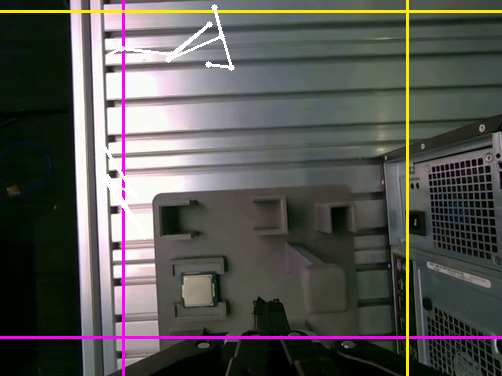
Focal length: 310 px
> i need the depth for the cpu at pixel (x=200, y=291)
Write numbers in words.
Thirty-two centimetres.
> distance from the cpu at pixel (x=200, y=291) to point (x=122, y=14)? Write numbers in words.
Thirty-two centimetres.
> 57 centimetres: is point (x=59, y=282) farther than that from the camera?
Yes.
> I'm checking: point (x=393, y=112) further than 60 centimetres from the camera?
No.
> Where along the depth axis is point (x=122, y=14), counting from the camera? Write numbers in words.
Thirty-five centimetres.
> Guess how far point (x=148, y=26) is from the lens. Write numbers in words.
Thirty-five centimetres.
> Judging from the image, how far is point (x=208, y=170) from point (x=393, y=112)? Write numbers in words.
Twenty-two centimetres.
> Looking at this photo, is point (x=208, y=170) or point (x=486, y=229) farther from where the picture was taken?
Point (x=208, y=170).
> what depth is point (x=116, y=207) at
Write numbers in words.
Thirty-five centimetres.
